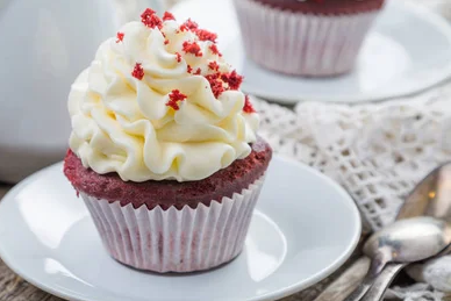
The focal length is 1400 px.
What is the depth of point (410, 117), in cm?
59.9
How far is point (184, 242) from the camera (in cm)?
52.2
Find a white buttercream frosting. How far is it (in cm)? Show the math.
Location: (150, 104)
Endpoints: (69, 99), (257, 115)
Apparent span = √((257 - 69)² + (115 - 99)²) = 189 px
Physical span ≈ 6.8 cm
Distance = focal length · physical span / apparent span = 1400 · 6.8 / 189 = 50.4 cm
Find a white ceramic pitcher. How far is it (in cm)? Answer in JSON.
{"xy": [22, 38], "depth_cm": 58.2}
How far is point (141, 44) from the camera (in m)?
0.512
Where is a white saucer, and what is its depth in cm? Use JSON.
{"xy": [238, 286], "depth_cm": 51.7}
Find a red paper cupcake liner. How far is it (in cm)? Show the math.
Location: (176, 231)
Endpoints: (101, 236), (248, 227)
Apparent span = √((248 - 101)² + (236 - 227)²) = 147 px
Physical span ≈ 5.5 cm
Distance = focal length · physical span / apparent span = 1400 · 5.5 / 147 = 52.4 cm
